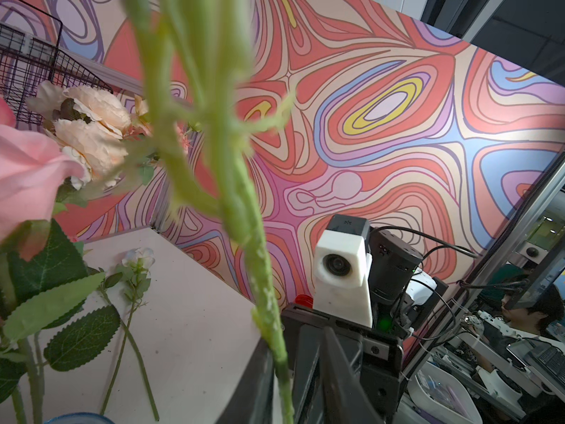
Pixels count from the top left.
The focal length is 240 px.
Pixel (539, 144) is how far from the camera?
1: 1.212 m
2: 0.565 m
3: 0.263 m
4: 2.598 m

2

Distance from pixel (539, 144) to pixel (327, 44)?
1: 0.623 m
2: 0.132 m
3: 0.371 m
4: 0.221 m

1

For this image, determine the depth of pixel (327, 44).
1: 0.691 m
2: 0.150 m
3: 1.487 m
4: 0.322 m

1

What distance separates pixel (356, 180) from the camera?
1: 0.718 m
2: 2.336 m
3: 1.295 m
4: 4.212 m

1

From this vantage point, how far off is pixel (527, 171)?
1: 1.127 m
2: 0.301 m
3: 0.582 m
4: 2.181 m

3

the camera and pixel (90, 228) less than 0.4 m apart?
1: No
2: Yes

1

Is the gap between the camera and pixel (395, 50) smaller than 0.3 m?
1: Yes
2: No

2

